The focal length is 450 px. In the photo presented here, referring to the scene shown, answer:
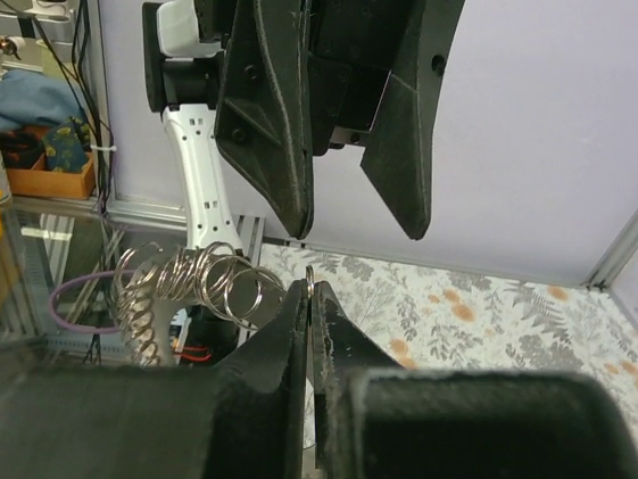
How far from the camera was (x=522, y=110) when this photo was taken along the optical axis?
0.743 metres

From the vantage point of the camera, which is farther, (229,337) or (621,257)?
(621,257)

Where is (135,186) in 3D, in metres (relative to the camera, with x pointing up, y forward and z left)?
(0.100, 0.823, 0.341)

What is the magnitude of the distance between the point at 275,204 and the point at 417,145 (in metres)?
0.066

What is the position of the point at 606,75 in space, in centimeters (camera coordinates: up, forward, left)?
(26.3, 70.8, -46.1)

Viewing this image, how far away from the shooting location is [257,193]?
2.763ft

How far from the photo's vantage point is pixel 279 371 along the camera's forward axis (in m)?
0.074

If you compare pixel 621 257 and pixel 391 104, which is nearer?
pixel 391 104

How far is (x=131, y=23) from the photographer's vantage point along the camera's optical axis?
2.142 ft

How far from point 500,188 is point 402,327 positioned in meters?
0.337

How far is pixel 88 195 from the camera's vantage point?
31.78 inches

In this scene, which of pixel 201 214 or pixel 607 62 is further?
pixel 607 62

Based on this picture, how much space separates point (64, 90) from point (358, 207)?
66.2 cm

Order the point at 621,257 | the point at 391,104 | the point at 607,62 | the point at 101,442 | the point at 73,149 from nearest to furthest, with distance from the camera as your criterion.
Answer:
the point at 101,442 → the point at 391,104 → the point at 607,62 → the point at 73,149 → the point at 621,257

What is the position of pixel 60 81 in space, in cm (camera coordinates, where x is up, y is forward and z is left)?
(33.8, 93.2, 55.2)

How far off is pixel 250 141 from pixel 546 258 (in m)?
0.893

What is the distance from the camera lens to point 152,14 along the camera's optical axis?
19.38 inches

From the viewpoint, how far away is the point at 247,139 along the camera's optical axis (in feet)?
0.693

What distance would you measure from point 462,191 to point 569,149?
7.69 inches

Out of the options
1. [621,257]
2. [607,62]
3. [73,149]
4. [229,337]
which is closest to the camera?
[229,337]

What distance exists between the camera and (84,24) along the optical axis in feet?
2.097

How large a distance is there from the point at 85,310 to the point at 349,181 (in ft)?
1.582

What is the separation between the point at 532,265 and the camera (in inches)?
37.40
